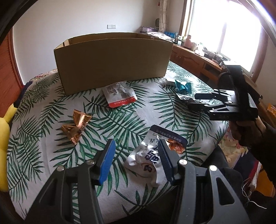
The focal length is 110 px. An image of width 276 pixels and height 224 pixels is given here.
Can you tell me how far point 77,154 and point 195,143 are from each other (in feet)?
0.649

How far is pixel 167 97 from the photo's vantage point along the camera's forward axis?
0.254m

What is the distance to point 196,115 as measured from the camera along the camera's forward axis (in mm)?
218

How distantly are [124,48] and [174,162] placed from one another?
23.0 centimetres

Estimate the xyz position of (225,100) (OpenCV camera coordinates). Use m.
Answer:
(0.222, -0.036, 0.195)

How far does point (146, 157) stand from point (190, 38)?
1.813 metres

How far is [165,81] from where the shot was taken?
0.296 metres

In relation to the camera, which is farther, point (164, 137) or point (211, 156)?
point (211, 156)

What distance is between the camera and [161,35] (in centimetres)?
142.7

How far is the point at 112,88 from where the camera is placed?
222 millimetres

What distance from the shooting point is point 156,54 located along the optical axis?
9.78 inches

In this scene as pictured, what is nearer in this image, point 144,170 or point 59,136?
point 144,170

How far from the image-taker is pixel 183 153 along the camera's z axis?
152 mm

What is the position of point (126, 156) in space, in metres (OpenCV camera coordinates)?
(-0.016, 0.060, 0.143)

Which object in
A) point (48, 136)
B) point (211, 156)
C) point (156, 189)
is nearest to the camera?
point (156, 189)

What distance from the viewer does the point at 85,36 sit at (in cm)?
28.8

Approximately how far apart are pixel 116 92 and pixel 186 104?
172 millimetres

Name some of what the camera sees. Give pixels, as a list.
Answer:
- bright window [224, 29]
- crumpled white-and-blue snack pouch [155, 154]
